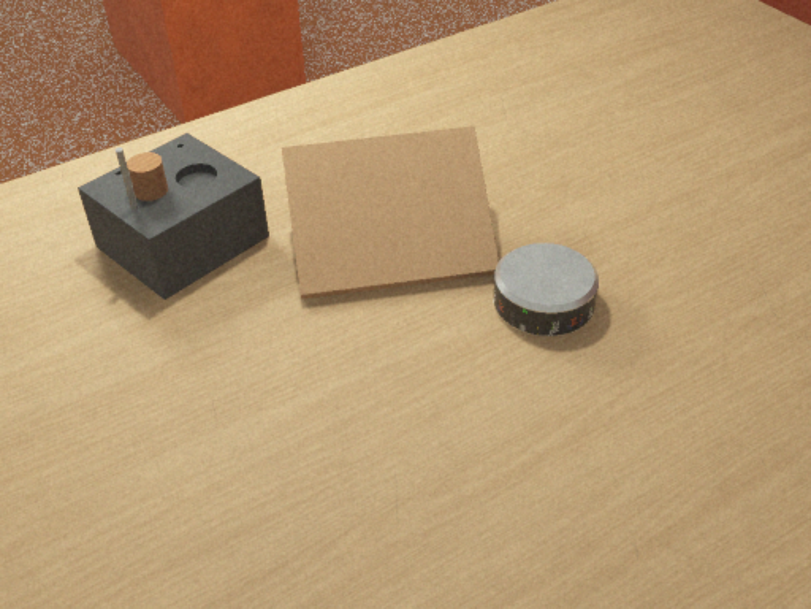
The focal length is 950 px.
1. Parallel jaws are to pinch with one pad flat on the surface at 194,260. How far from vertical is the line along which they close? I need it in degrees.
90
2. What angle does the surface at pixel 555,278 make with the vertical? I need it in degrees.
90
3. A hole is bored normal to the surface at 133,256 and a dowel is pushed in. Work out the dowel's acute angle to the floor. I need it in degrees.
0
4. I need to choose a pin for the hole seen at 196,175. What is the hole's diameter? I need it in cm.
3.6
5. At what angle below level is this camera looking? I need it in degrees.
43
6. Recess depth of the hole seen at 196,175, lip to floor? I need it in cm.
0.9
